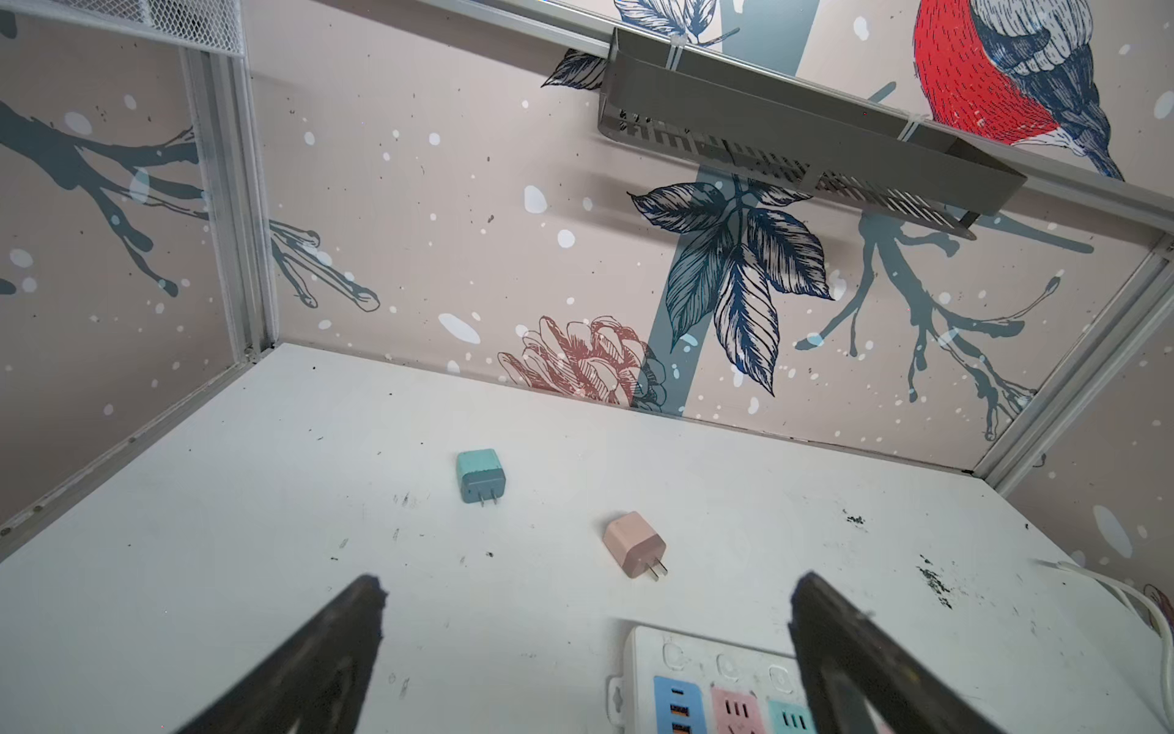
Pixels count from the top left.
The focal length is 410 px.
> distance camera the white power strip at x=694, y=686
About 11.4 in.
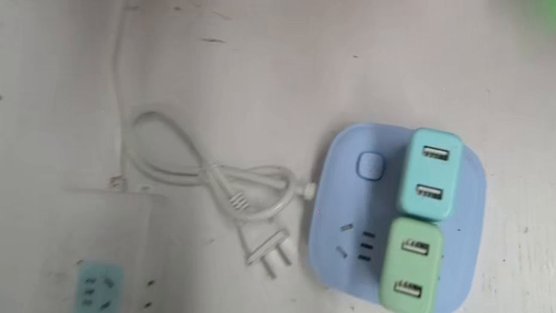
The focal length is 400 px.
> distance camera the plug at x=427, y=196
About 7.6 in.
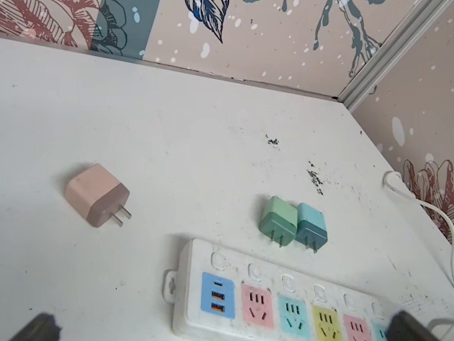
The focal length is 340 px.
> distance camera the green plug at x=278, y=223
About 16.6 in.
